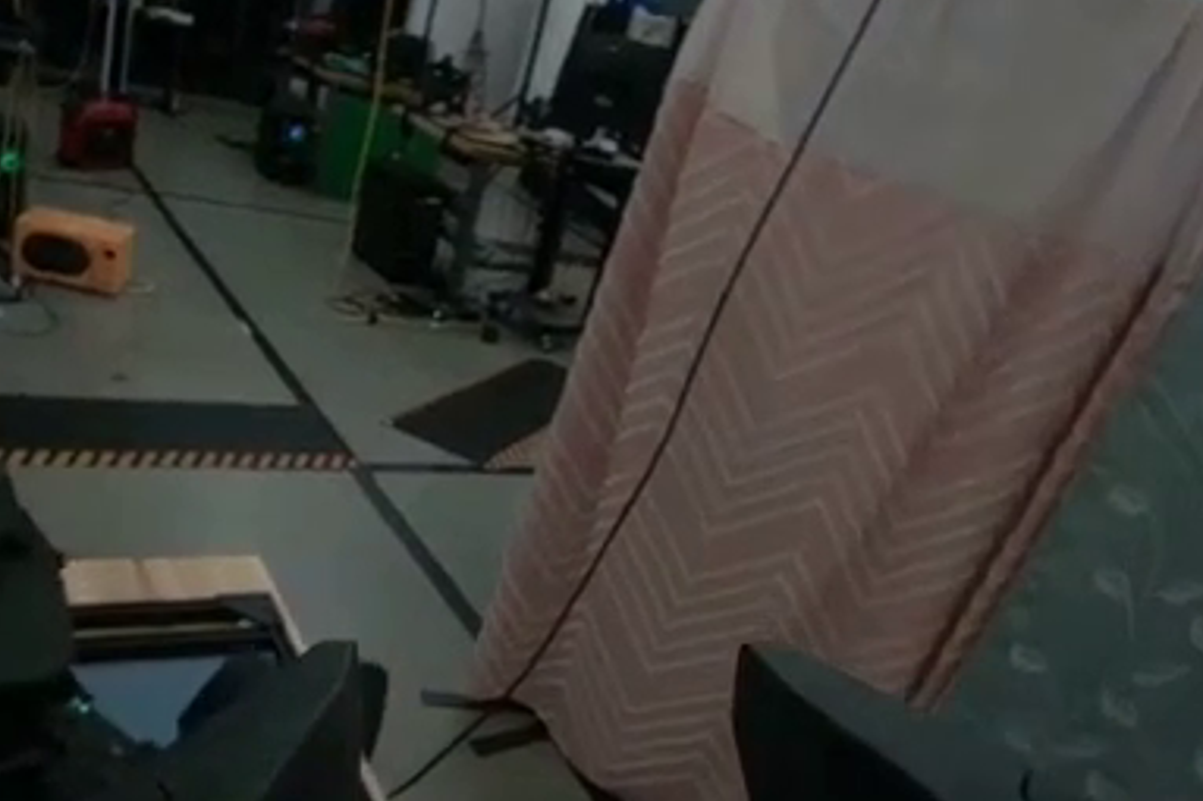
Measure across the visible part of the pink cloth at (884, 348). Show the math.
Actual size ≈ 83.1 cm
Edge pixels: (635, 190), (1051, 454)
Apparent size = √((1051 - 635)² + (454 - 190)²) = 493 px
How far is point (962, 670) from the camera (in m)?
1.734
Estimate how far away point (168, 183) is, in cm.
549.1
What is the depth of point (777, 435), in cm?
180.8
